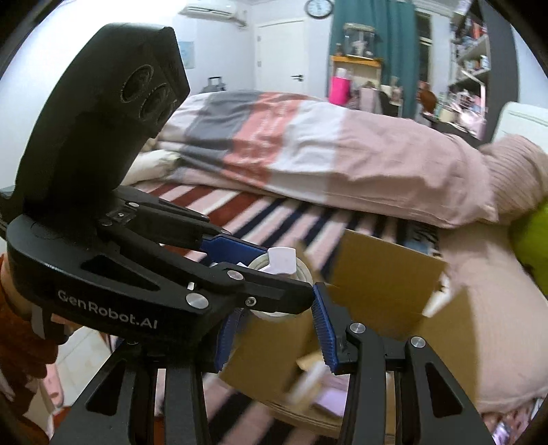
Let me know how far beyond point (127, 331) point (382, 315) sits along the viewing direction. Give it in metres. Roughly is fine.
~0.18 m
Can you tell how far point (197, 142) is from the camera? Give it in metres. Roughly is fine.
~0.64 m
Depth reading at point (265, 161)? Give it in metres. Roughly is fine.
~0.57 m
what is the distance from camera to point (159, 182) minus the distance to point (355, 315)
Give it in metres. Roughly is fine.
~0.44 m
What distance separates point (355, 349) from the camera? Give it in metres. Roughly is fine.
~0.07 m
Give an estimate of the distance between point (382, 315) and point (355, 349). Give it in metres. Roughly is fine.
~0.20 m
